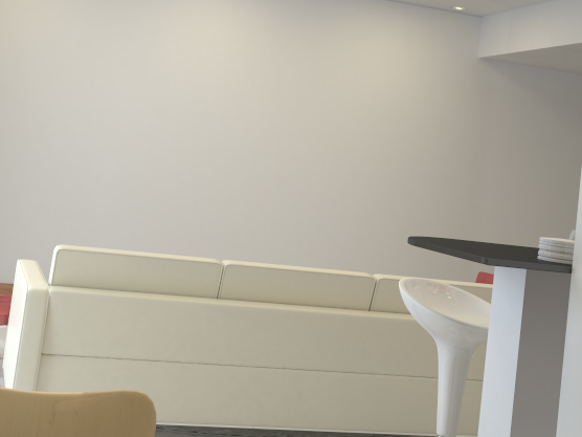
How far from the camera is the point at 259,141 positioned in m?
8.82

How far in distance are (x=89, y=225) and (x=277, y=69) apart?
2.30 m

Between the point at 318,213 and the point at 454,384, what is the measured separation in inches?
216

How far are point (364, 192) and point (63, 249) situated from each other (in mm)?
5386

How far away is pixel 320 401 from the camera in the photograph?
15.3 feet

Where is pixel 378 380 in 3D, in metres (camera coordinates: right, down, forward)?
(0.42, 0.79, 4.72)

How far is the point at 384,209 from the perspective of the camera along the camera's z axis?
9.31 meters

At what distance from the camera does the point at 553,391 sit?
10.5ft

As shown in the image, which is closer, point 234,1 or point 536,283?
point 536,283

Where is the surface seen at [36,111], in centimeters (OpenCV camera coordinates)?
(-227, -94, 812)

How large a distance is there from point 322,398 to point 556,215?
5988 mm

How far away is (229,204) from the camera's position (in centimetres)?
879

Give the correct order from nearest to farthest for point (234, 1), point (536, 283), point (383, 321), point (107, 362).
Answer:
point (536, 283) < point (107, 362) < point (383, 321) < point (234, 1)

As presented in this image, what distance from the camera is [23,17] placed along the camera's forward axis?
801 centimetres

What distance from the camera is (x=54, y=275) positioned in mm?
4177

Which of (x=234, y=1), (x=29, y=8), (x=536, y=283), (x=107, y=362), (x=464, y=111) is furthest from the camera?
(x=464, y=111)

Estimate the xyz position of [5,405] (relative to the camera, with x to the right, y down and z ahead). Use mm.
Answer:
(-580, 376, 1922)

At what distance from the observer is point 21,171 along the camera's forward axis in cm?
813

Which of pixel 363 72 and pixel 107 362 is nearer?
pixel 107 362

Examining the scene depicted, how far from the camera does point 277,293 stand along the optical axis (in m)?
4.53

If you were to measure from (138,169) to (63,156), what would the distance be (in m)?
0.69

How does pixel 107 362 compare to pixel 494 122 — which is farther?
pixel 494 122

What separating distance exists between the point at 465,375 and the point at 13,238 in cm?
549
